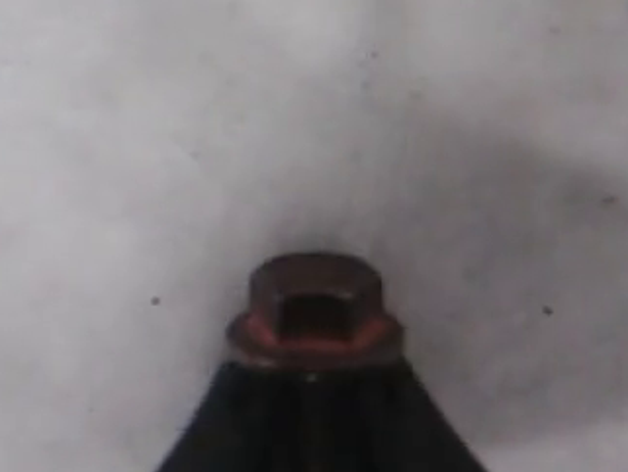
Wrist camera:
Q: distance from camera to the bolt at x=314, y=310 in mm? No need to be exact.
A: 110 mm.
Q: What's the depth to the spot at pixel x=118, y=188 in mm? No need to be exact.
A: 117 mm.
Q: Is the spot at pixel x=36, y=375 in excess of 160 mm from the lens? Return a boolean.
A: False
